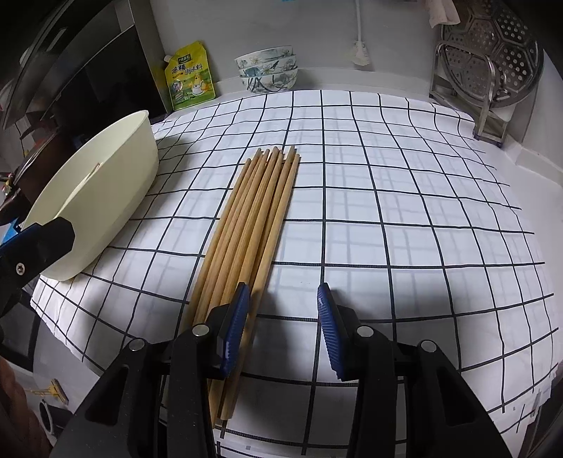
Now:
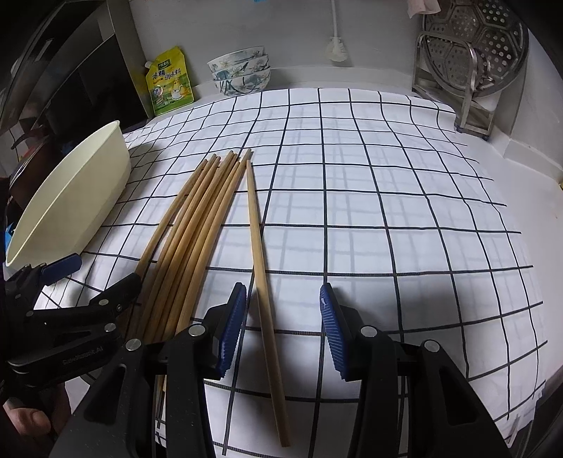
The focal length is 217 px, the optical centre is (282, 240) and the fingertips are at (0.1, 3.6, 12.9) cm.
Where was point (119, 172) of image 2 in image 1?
[150, 162]
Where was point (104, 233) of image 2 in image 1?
[134, 226]
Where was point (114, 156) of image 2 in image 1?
[145, 146]
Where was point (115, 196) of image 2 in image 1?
[145, 187]
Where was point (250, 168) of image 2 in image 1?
[296, 166]
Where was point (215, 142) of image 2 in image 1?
[252, 137]
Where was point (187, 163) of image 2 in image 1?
[226, 157]
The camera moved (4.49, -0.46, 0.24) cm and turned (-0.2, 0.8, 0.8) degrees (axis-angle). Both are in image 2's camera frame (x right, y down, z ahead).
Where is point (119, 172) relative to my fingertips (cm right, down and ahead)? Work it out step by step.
Match in image 1: (150, 162)
Lens distortion: too large to triangulate
Estimated depth: about 21.0 cm
Right of the camera: about -21.0 cm
Down from the camera: about -8.8 cm
Offset = (right, down, depth) - fingertips = (-21.0, -8.8, 21.0) - (0.1, 3.6, 12.9) = (-21.1, -12.4, 8.1) cm
Between the fingers? no
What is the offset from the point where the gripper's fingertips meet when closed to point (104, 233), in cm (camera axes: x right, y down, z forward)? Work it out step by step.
Match in image 1: (134, 226)
Lens distortion: too large to triangulate
Estimated depth: about 19.3 cm
Right of the camera: about -21.2 cm
Down from the camera: about -0.8 cm
Offset = (right, down, depth) - fingertips = (-21.2, -0.8, 19.3) - (0.1, 3.6, 12.9) = (-21.3, -4.4, 6.4) cm
Between the fingers? no
